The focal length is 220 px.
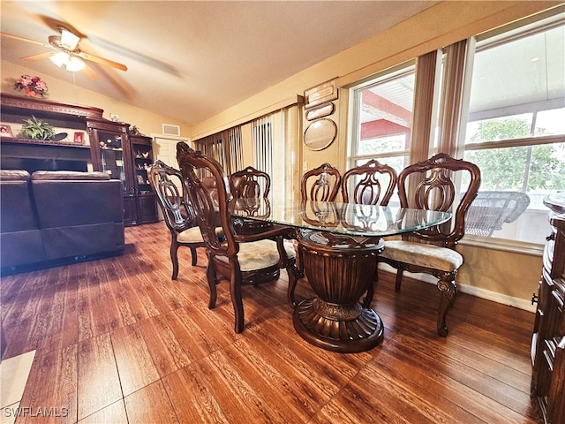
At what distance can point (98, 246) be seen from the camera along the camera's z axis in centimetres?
258

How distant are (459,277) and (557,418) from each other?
1.50 metres

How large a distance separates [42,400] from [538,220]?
118 inches

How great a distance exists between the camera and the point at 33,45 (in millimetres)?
3533

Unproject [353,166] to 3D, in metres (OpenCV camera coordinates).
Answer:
(0.86, -0.55, 2.66)

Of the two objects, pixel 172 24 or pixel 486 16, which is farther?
pixel 172 24

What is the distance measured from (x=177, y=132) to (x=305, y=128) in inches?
166

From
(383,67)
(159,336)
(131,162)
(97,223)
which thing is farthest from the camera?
(131,162)

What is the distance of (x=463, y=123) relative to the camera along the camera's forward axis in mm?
1781

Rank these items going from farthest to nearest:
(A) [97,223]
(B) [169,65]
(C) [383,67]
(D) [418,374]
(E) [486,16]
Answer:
(B) [169,65], (A) [97,223], (C) [383,67], (E) [486,16], (D) [418,374]

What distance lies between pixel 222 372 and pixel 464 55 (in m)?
2.66

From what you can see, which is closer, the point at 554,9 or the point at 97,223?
the point at 554,9

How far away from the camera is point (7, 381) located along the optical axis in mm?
998

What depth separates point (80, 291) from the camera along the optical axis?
1844 mm

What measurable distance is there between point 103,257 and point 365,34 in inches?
151

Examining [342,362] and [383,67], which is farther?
[383,67]

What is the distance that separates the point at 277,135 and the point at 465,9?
2252 millimetres

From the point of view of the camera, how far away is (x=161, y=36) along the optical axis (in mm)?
2703

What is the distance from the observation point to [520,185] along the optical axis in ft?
5.40

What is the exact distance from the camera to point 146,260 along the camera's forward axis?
2623 mm

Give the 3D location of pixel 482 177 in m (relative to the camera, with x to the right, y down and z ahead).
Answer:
(1.65, -0.29, 1.82)

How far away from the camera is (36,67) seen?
4145 millimetres

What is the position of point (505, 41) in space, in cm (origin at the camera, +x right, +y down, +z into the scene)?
(167, -127, 165)
